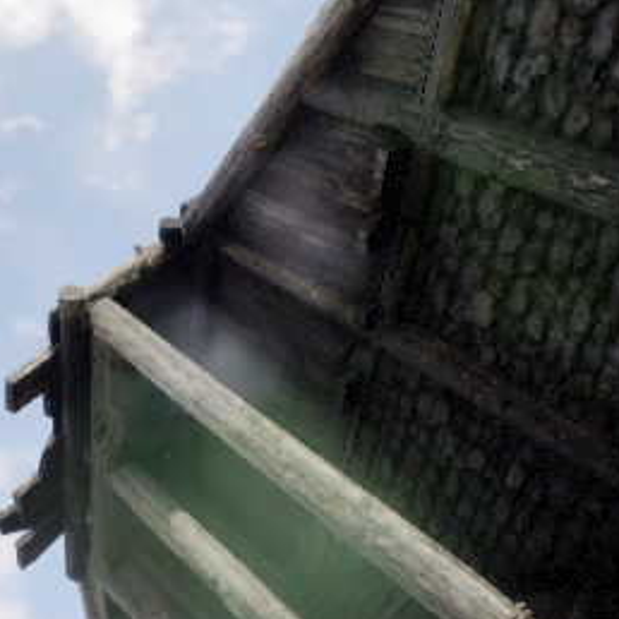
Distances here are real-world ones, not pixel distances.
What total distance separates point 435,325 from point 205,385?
2418 mm

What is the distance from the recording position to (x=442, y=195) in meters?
7.55

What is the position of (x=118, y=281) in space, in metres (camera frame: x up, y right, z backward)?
(0.33, -2.28, -8.88)

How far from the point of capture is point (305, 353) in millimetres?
9662

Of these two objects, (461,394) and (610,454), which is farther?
(461,394)

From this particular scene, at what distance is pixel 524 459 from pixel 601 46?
3.98m

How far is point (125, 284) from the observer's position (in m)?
8.95

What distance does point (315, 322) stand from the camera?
935 cm

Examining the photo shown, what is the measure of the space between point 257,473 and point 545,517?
169 inches

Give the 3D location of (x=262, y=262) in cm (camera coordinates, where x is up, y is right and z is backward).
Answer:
(59, -61, -938)

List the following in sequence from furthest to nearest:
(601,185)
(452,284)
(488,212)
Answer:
(452,284) > (488,212) > (601,185)

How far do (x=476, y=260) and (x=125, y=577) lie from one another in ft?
21.9

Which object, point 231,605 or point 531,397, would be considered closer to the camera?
point 531,397

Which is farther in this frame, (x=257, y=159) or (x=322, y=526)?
(x=322, y=526)

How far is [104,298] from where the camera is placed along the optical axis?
28.1 ft

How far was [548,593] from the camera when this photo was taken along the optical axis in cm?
842

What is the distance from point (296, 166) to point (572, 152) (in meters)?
3.03

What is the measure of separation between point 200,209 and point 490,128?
4.01m

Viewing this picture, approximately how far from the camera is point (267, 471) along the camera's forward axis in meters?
7.14

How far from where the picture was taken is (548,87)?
21.3ft

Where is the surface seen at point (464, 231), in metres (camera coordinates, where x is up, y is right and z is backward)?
(0.76, 1.37, -7.57)

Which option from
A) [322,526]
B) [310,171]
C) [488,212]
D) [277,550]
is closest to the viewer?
[488,212]

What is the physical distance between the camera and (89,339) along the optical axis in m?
9.16
